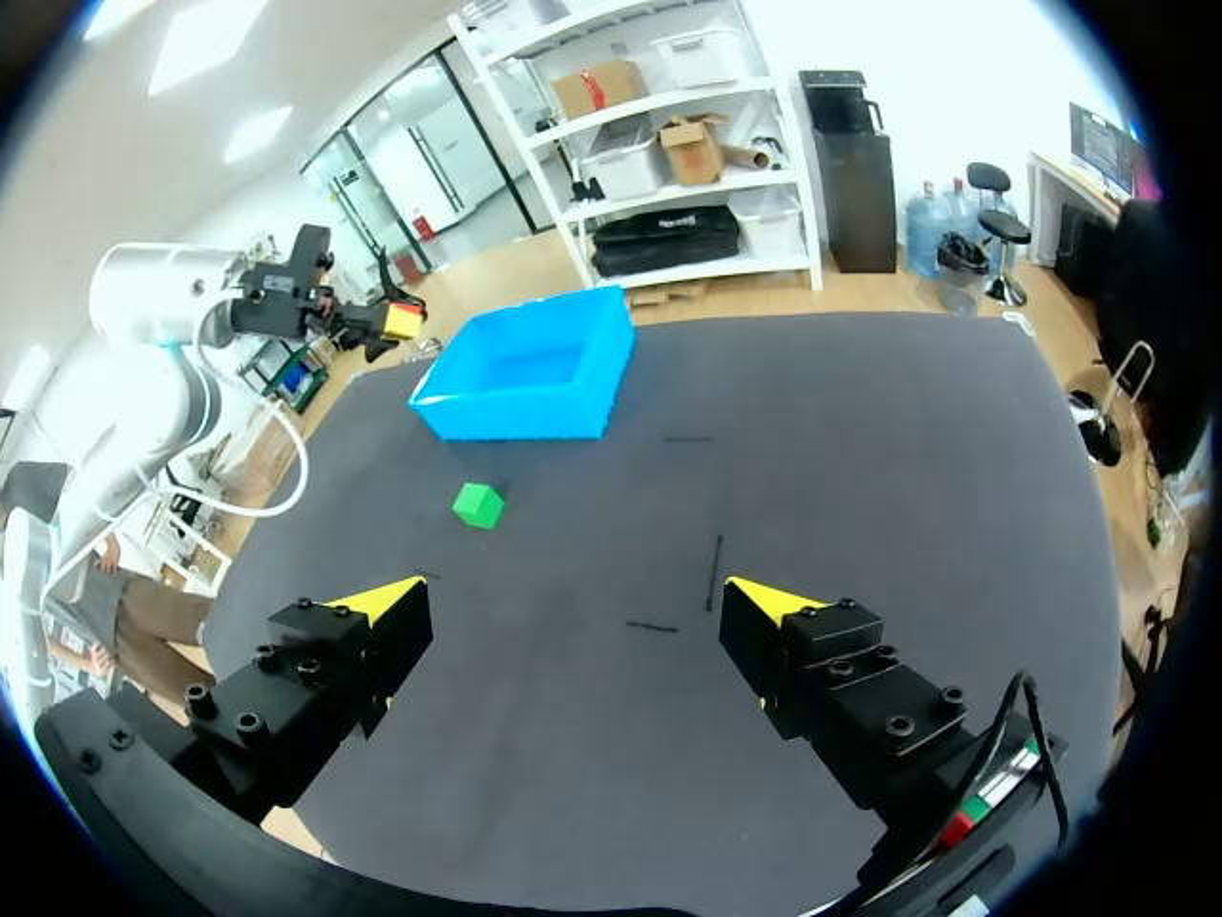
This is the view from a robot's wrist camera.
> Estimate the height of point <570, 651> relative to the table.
It's 0.0 cm up.
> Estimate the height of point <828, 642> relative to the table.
Its height is 18.1 cm.
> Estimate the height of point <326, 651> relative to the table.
Its height is 21.7 cm.
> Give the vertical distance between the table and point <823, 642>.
Its height is 18.1 cm.
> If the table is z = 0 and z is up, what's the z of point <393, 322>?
Its height is 17.6 cm.
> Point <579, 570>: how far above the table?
Its height is 0.0 cm.
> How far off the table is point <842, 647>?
It's 17.8 cm up.
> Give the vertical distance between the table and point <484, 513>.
It's 1.7 cm up.
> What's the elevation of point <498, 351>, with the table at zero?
Its height is 2.0 cm.
